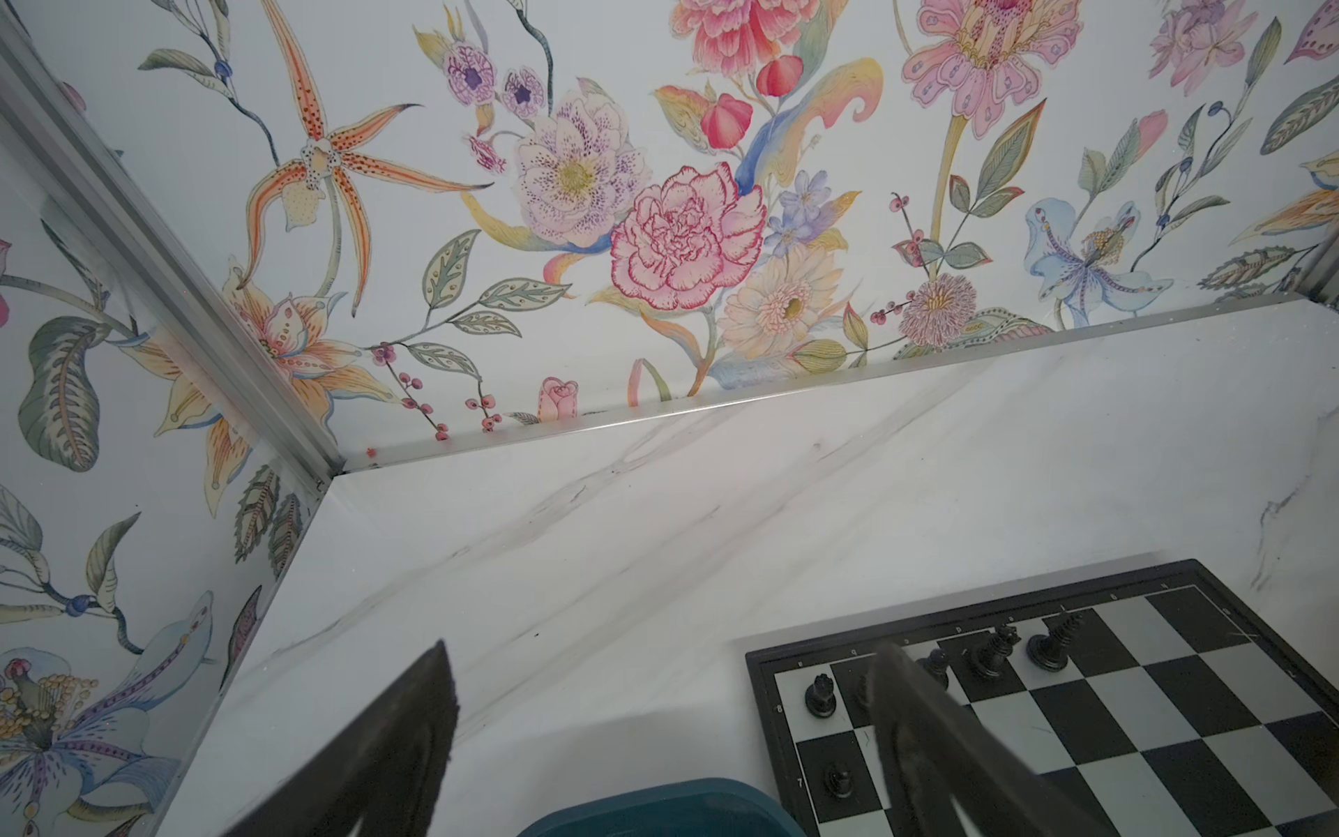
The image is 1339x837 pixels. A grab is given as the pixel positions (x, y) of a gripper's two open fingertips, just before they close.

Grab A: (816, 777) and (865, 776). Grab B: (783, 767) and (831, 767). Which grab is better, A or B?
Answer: A

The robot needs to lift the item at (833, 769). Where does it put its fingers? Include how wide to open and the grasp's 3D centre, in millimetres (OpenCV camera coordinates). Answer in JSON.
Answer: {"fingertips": [[808, 762], [871, 792]], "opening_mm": 33, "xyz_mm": [97, 190, 258]}

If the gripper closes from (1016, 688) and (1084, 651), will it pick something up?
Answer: No

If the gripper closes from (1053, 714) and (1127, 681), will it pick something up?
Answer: No

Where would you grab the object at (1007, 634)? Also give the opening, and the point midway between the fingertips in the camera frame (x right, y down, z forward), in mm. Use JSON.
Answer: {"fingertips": [[962, 649], [1022, 670]], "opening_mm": 31, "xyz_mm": [200, 143, 284]}

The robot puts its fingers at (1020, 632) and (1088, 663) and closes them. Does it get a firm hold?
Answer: Yes

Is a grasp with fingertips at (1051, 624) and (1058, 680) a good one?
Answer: Yes

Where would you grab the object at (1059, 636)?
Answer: [[1021, 623], [1084, 673]]

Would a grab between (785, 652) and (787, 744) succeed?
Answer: No

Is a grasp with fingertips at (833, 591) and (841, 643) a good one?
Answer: No

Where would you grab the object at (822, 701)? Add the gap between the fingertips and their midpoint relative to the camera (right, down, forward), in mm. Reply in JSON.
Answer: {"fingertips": [[819, 668], [826, 732]], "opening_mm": 34, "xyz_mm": [96, 165, 284]}

